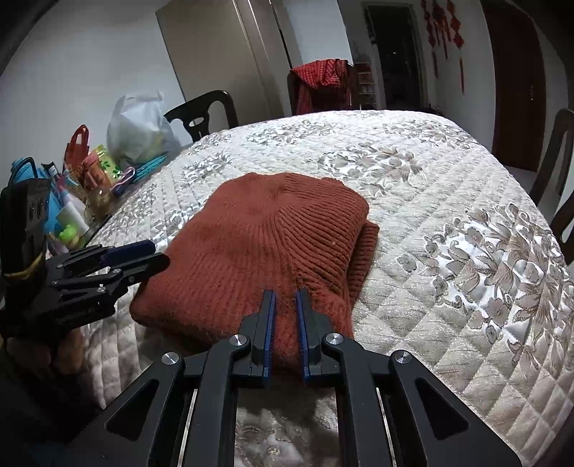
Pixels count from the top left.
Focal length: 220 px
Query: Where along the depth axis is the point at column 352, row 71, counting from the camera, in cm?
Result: 78.5 cm.
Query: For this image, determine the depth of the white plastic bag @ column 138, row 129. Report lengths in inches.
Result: 27.5 in.
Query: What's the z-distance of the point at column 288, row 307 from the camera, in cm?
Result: 12.0 cm.
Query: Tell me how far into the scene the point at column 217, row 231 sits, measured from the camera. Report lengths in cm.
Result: 18.3 cm.
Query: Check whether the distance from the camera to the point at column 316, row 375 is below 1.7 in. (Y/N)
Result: N.
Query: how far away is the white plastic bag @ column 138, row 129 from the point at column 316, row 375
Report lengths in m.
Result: 1.036 m.
